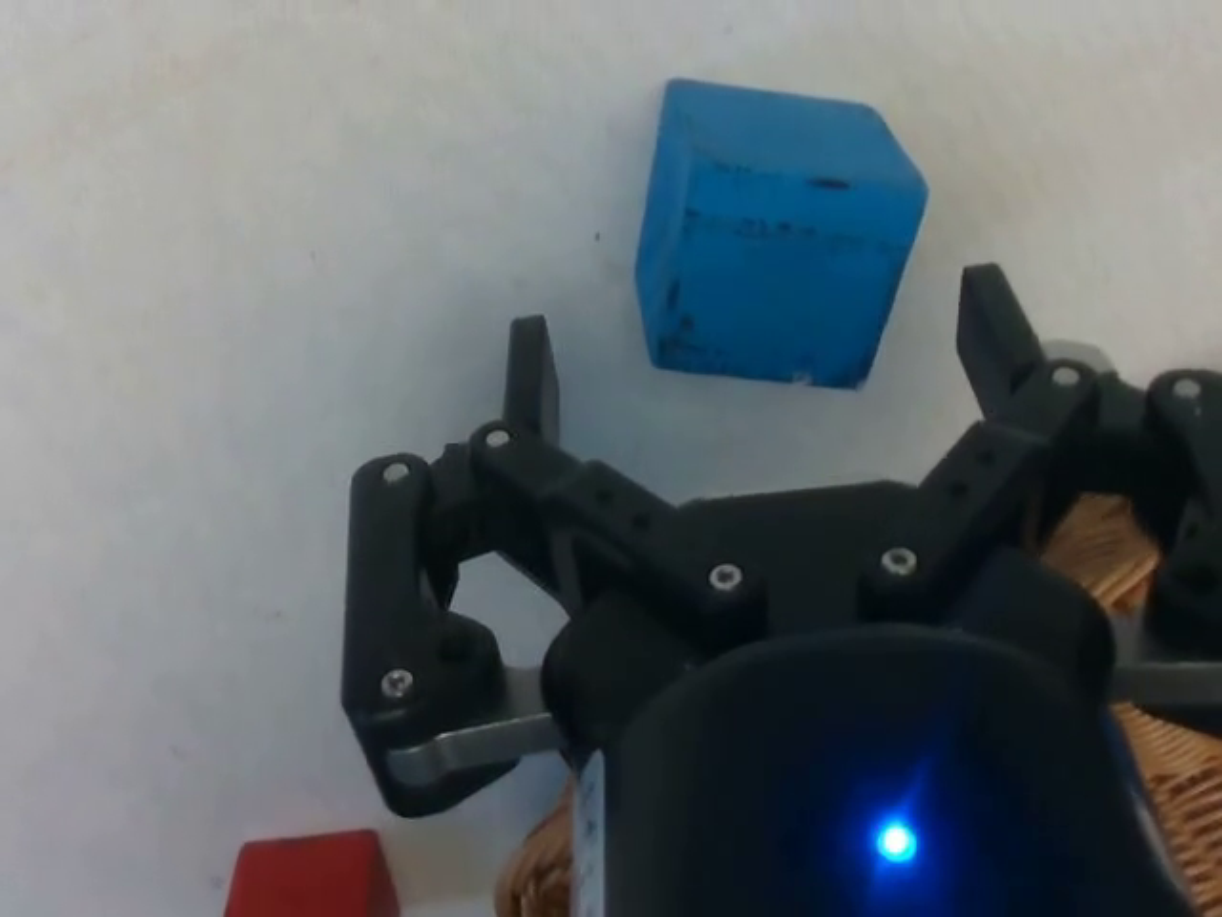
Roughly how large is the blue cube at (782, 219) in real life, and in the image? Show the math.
True size ≈ 6.5 cm
Opposite edges: (762, 377), (799, 97)
Apparent size = √((799 − 762)² + (377 − 97)²) = 282 px
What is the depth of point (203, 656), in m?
0.365
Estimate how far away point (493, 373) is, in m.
0.311
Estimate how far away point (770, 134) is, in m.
0.245
